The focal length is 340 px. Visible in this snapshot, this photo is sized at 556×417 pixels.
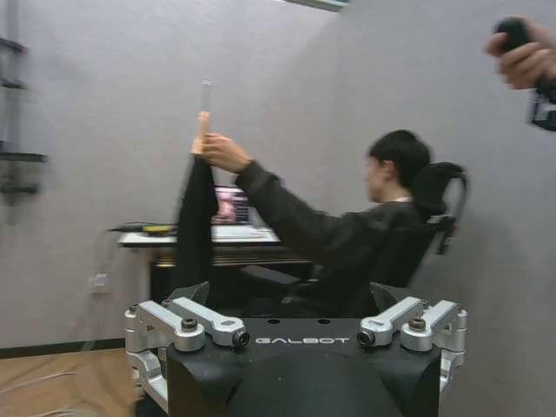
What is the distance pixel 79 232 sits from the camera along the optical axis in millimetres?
1901

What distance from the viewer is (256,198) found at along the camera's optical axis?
823mm

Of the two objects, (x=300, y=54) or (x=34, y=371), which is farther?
(x=300, y=54)

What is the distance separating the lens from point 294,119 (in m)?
2.229

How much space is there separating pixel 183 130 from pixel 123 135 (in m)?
0.335

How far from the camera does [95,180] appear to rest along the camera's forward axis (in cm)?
190.2

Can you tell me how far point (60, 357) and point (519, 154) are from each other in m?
2.356

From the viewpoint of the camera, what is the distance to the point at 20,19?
5.672 feet

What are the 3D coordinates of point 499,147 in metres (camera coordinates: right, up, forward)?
(0.756, 0.213, 1.132)

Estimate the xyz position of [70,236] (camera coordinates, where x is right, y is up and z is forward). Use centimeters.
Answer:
(-114.1, -14.7, 189.0)

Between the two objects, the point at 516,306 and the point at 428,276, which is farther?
the point at 428,276

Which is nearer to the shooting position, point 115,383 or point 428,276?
point 428,276

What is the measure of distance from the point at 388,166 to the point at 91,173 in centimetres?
161.2

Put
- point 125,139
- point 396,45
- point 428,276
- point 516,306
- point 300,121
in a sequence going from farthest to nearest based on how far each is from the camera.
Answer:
1. point 300,121
2. point 125,139
3. point 396,45
4. point 428,276
5. point 516,306

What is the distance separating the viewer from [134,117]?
193.4 cm

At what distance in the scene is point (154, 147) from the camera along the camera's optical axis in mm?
1982

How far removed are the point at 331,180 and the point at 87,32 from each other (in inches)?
65.31

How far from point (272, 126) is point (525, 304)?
161.9 centimetres

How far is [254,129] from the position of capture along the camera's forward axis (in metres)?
2.152

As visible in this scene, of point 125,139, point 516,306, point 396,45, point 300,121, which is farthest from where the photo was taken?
point 300,121

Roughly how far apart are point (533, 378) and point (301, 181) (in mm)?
1565

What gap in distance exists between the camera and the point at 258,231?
1887 millimetres

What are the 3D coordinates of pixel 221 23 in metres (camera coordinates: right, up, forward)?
(-0.321, 1.123, 2.032)
